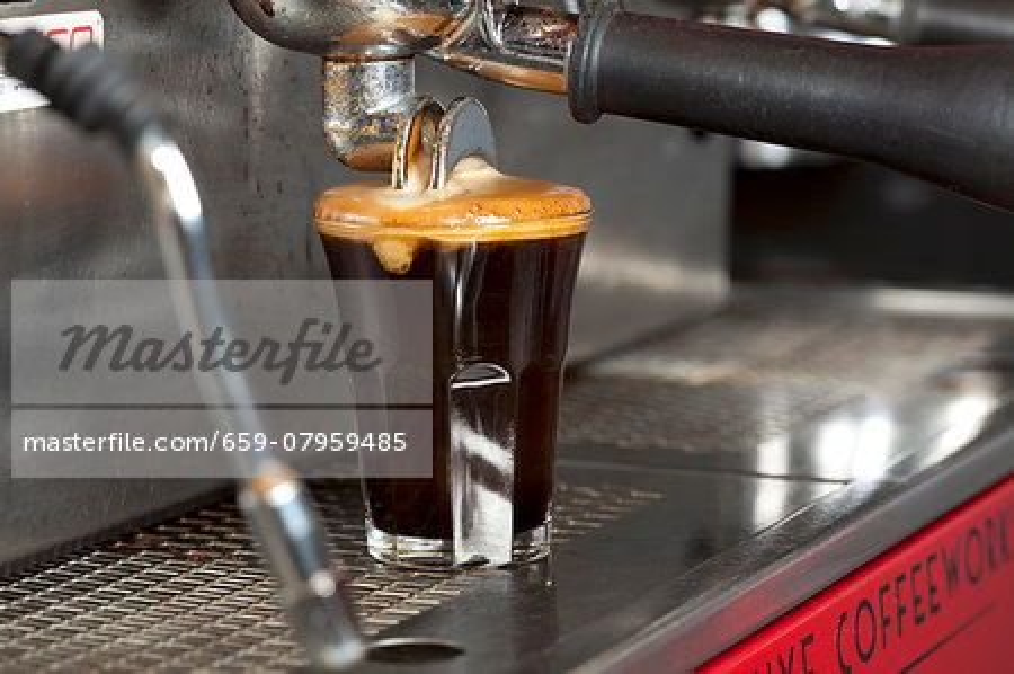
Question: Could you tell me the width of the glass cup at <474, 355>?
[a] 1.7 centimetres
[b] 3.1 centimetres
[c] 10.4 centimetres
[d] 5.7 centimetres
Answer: [d] 5.7 centimetres

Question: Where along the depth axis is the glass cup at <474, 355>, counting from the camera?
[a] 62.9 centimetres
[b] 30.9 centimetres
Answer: [a] 62.9 centimetres

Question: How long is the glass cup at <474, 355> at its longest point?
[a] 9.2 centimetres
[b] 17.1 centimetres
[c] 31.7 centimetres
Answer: [a] 9.2 centimetres

